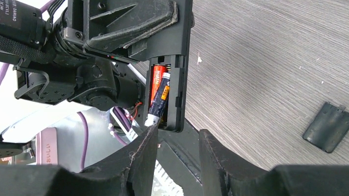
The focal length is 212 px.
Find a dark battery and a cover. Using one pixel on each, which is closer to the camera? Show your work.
Dark battery: pixel (159, 103), depth ≈ 15.6 cm
Cover: pixel (330, 126), depth ≈ 26.3 cm
Depths: 15.6 < 26.3
Answer: dark battery
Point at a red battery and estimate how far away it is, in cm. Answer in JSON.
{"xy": [157, 75], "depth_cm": 16.2}
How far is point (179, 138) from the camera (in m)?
0.392
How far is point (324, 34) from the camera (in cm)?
28.0
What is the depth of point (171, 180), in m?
0.392
